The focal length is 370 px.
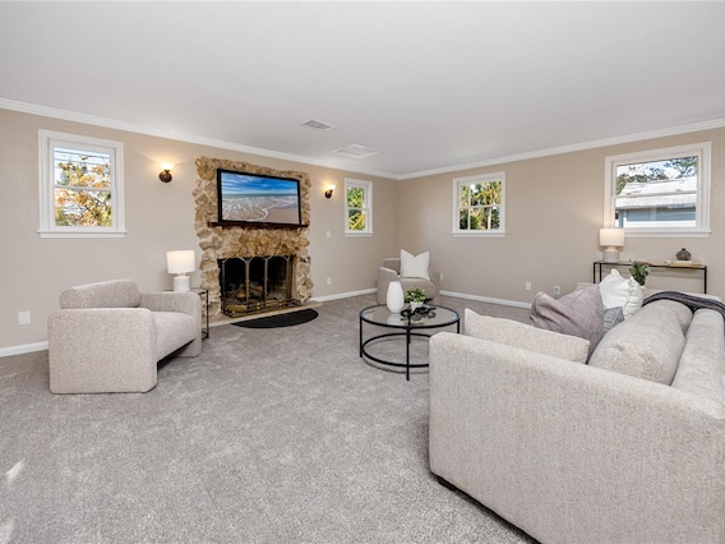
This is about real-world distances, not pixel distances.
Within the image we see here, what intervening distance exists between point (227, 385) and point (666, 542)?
265cm

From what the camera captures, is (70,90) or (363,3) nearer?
(363,3)

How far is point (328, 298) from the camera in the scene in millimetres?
6432

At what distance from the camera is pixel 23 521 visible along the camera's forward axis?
1.51 metres

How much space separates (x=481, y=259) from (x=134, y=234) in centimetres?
511

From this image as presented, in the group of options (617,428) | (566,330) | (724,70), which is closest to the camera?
(617,428)

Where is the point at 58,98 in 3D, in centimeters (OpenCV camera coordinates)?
(-286, -163, 354)

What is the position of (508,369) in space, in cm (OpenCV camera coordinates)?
(52, 34, 127)

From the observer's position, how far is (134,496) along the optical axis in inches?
64.7

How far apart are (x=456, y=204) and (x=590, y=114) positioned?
293 centimetres

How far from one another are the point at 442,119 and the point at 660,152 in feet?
9.13

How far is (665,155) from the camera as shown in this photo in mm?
4313

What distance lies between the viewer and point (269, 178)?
18.2 feet

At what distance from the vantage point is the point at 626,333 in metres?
1.36

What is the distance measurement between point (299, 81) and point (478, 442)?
118 inches

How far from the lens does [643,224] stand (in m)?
4.55

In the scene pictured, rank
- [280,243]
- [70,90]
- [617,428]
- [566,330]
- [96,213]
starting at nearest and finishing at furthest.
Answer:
[617,428]
[566,330]
[70,90]
[96,213]
[280,243]

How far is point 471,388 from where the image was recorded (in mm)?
1391

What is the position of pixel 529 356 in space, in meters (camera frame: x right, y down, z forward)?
(0.58, 0.29, 1.24)

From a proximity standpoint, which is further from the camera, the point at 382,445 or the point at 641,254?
the point at 641,254

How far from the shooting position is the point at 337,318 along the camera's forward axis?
5.01 meters

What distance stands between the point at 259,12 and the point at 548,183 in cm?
465

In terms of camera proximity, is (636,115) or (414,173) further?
(414,173)
